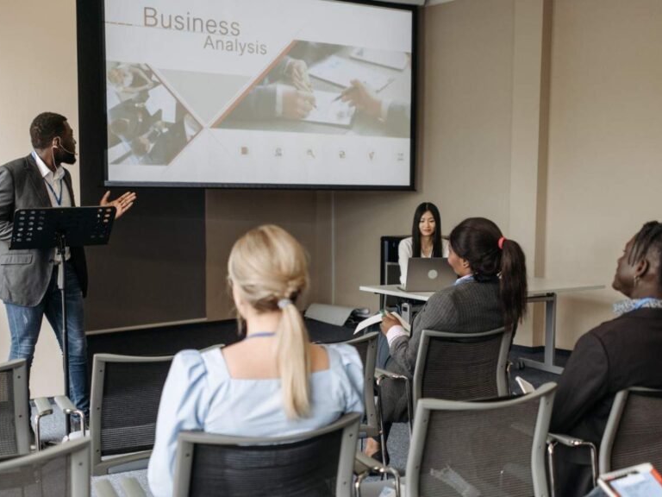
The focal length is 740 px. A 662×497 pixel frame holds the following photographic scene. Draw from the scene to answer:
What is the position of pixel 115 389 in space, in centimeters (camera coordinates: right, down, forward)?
(-62, 41, 213)

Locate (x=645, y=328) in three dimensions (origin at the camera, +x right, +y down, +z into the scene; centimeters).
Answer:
(83, 21, 196)

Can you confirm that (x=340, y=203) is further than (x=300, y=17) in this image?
Yes

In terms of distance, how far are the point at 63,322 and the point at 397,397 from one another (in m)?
1.77

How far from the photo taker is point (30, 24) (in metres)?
4.01

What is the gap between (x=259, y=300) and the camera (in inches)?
60.5

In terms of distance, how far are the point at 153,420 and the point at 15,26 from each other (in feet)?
8.98

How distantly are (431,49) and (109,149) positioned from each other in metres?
3.11

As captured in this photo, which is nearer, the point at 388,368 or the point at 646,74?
the point at 388,368

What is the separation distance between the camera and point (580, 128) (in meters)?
5.70

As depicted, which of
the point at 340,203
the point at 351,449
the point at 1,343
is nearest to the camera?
the point at 351,449

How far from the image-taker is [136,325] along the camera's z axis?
6.76 metres

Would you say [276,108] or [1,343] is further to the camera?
[276,108]

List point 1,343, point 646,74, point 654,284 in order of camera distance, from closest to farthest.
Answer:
point 654,284 → point 1,343 → point 646,74

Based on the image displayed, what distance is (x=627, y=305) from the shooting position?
6.80 ft

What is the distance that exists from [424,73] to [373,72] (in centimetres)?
73

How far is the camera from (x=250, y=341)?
154 centimetres

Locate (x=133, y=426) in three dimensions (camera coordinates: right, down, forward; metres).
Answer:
(-0.59, 0.53, 2.19)

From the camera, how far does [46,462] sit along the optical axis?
1303 millimetres

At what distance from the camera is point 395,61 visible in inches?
243

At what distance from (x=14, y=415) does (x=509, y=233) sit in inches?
182

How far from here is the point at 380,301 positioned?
5.64m

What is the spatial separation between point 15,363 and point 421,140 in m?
5.12
